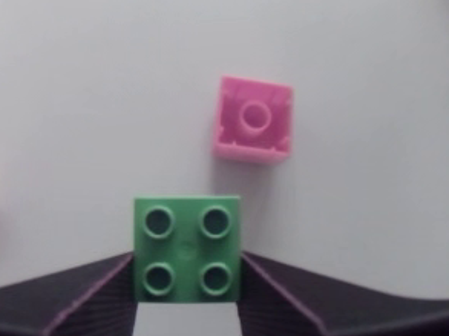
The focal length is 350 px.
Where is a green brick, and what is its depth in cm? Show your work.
Pixel: (187, 246)
Edge pixels: (186, 197), (186, 303)
Span in pixels = 303 - 197 = 106 px
Real span ≈ 3.0 cm
Depth = focal length * real span / span in pixels = 350 * 3.0 / 106 = 9.9 cm
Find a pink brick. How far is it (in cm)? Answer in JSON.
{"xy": [255, 118], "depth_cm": 14.4}
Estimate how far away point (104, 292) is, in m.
0.067
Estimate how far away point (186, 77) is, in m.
0.167
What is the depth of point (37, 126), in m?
0.160
